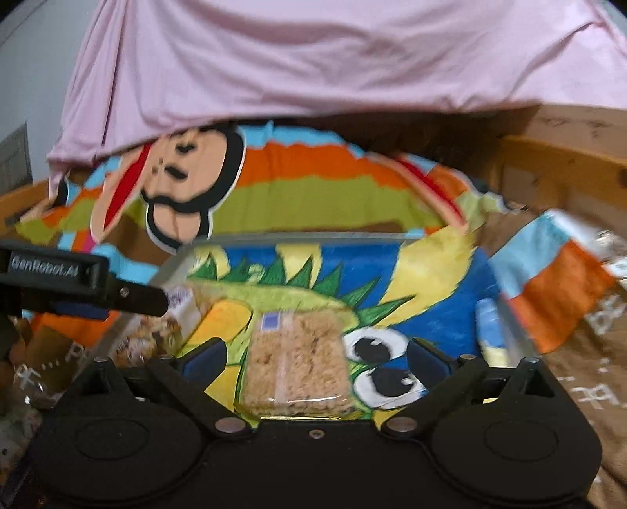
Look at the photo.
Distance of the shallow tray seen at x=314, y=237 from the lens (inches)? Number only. 13.9
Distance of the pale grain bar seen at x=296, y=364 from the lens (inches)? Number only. 8.0
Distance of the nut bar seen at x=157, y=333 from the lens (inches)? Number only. 8.8
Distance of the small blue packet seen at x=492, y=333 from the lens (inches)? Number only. 8.0
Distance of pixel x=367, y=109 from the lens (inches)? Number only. 17.4
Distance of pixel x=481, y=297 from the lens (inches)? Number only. 9.4
